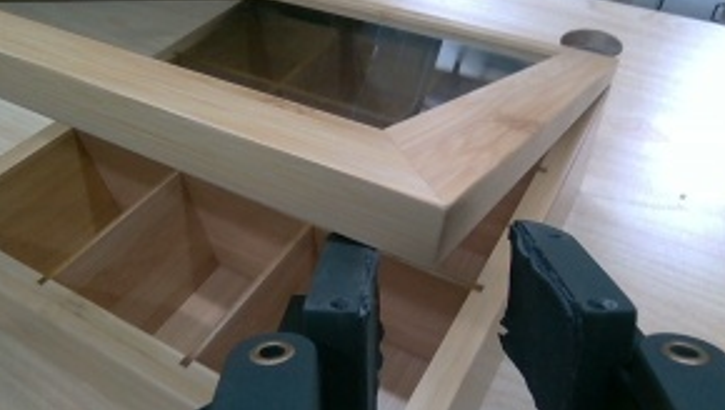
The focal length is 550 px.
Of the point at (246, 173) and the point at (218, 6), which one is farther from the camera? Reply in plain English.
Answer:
Between the point at (218, 6) and the point at (246, 173), the greater distance from the camera belongs to the point at (218, 6).
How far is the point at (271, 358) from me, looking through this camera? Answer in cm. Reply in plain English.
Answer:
The point at (271, 358) appears at a camera distance of 6.5 cm.
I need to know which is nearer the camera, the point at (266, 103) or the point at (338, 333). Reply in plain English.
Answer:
Comparing the point at (266, 103) with the point at (338, 333), the nearer to the camera is the point at (338, 333).
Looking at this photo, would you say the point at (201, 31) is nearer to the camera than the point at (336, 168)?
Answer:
no
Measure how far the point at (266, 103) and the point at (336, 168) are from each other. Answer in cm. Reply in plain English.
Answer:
The direct distance between the point at (266, 103) and the point at (336, 168) works out to 3.7 cm.
